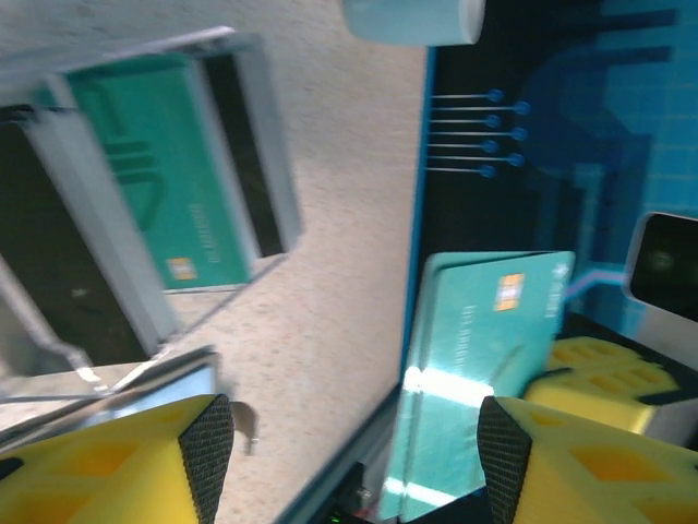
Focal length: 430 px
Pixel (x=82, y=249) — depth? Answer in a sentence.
Relative to the camera, pixel (x=82, y=249) sits at a depth of 12.5 cm.
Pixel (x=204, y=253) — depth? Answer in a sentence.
Relative to the camera, pixel (x=204, y=253) sits at a depth of 17.1 cm.
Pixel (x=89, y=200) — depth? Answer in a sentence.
Relative to the camera, pixel (x=89, y=200) sits at a depth of 12.3 cm.
